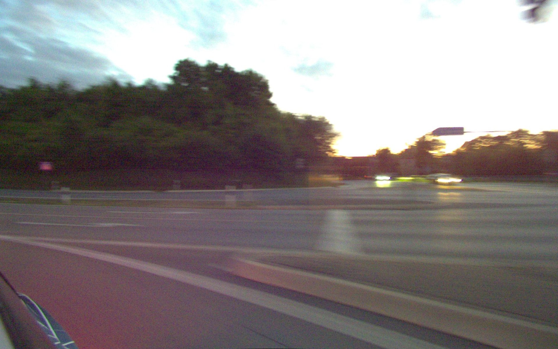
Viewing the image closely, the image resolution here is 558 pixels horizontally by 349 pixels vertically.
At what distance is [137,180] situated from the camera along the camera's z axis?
32.6 meters

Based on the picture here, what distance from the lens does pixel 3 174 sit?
38238 mm

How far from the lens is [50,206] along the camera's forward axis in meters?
16.9

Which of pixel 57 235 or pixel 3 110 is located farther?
pixel 3 110

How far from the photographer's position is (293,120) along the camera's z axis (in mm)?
51553

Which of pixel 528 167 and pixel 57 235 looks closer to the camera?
pixel 57 235

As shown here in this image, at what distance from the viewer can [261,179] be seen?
116 feet

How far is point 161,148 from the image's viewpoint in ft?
110

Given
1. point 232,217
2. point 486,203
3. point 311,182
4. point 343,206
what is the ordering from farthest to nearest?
point 311,182 > point 486,203 > point 343,206 > point 232,217

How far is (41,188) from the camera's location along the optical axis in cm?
3481

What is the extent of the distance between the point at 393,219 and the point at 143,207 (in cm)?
1395

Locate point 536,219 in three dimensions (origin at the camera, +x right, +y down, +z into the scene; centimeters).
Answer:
(837, 142, 929)

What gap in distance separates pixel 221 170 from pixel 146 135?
10582mm

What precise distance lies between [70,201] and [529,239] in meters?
23.9

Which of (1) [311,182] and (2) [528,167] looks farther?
(2) [528,167]

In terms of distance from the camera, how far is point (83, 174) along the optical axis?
35396 millimetres

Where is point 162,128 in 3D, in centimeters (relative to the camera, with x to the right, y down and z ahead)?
(-1433, -562, 3694)

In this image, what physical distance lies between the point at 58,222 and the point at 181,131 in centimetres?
2808

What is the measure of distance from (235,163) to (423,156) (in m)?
39.0

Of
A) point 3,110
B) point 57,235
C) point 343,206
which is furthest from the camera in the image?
point 3,110

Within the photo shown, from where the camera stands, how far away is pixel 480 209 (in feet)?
40.0

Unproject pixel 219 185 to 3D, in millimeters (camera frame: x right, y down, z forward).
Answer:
(-6272, 1323, 32838)

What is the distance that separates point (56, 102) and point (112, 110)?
17752 millimetres
